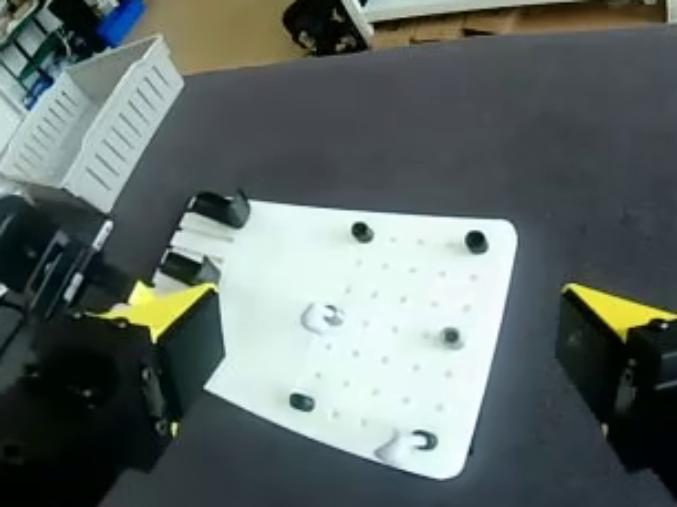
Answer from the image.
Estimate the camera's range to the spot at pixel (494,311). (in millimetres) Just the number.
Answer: 258
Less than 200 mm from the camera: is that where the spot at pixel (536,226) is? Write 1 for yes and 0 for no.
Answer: 0
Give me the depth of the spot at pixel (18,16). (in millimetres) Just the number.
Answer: 2842
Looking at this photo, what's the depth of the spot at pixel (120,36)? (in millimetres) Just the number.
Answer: 3263
